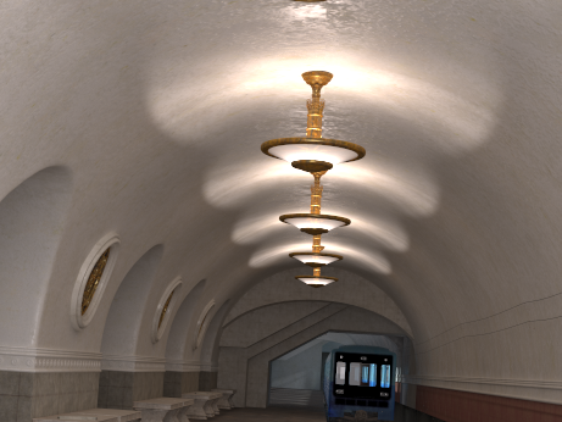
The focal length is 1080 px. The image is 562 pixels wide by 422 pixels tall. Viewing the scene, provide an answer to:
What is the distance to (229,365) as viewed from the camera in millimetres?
30837

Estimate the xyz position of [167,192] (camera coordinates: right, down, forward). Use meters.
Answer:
(-1.41, -0.23, 13.43)

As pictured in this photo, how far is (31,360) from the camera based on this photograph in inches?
428

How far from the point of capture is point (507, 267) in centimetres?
1379

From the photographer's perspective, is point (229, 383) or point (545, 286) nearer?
point (545, 286)

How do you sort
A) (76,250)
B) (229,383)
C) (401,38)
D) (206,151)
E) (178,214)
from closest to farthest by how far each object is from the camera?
(401,38)
(76,250)
(206,151)
(178,214)
(229,383)

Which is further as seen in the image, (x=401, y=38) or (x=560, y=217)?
(x=560, y=217)

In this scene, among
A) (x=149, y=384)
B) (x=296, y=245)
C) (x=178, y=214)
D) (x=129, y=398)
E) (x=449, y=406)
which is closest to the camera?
(x=178, y=214)

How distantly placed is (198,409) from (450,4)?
16.1 metres

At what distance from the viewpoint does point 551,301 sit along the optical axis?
1215 cm

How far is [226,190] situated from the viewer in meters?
15.5

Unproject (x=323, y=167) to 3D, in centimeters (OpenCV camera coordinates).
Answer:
(40, -41, 1032)

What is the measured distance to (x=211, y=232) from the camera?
706 inches

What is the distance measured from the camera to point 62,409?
12.2 metres

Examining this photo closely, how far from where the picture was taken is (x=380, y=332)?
31637 millimetres

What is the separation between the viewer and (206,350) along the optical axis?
2874cm

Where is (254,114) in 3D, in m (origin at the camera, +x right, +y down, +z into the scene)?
(-0.30, -1.05, 11.83)

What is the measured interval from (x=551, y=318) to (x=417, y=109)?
10.2 feet

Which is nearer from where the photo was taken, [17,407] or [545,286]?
[17,407]

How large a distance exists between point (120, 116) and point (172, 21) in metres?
1.67

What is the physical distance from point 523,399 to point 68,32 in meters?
8.90

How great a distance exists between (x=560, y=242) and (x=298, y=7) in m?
3.97

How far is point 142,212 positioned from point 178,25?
5122mm
